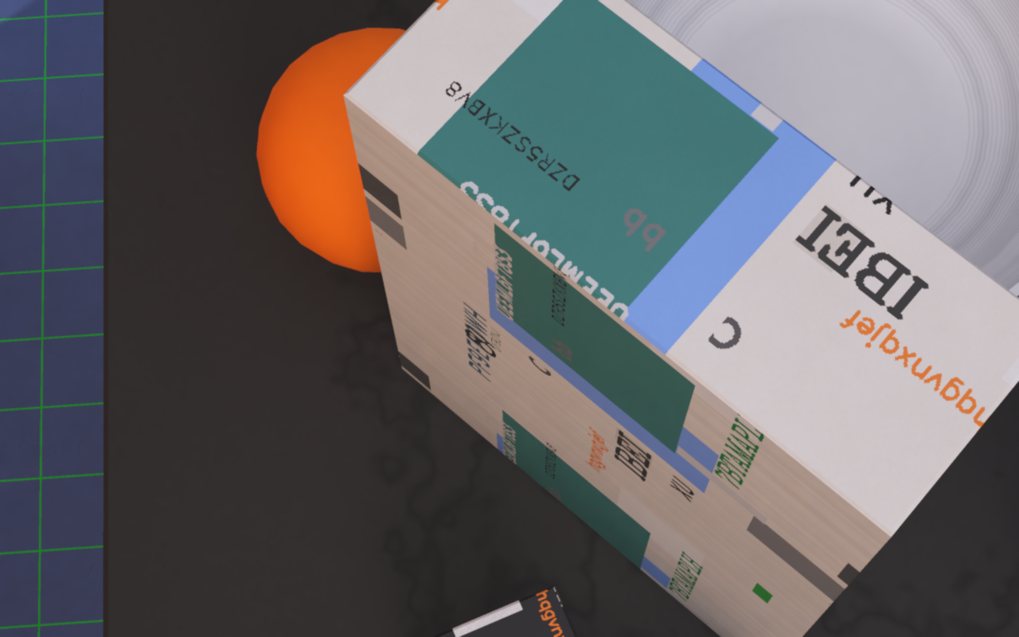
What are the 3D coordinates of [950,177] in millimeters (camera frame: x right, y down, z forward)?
(145, -46, 616)

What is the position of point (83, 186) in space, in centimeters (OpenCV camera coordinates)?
(-36.1, -11.2, 158.9)

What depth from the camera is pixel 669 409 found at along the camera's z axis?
417 mm

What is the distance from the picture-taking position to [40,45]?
64.25 inches

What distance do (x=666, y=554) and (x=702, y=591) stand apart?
0.02 m

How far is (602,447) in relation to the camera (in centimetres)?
49.1

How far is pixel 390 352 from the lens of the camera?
1.977 ft

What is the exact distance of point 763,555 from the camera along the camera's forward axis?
0.46 meters

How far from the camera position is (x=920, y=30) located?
63.3cm

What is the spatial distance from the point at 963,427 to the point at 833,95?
263 millimetres

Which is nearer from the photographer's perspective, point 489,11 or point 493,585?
point 489,11

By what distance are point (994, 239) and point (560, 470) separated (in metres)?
0.16

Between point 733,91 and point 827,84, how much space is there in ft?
0.76

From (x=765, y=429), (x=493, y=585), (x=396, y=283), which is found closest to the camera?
(x=765, y=429)

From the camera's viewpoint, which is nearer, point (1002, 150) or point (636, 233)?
point (636, 233)

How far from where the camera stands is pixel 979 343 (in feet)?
1.27

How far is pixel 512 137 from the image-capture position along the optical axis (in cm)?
40.3

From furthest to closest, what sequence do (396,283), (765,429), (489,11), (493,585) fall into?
(493,585), (396,283), (489,11), (765,429)

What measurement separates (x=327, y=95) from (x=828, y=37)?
181mm

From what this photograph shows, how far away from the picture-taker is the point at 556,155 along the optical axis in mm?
401

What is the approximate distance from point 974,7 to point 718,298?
0.917 feet

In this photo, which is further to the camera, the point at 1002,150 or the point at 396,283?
the point at 1002,150

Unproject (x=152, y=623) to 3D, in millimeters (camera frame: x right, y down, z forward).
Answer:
(-110, 94, 575)
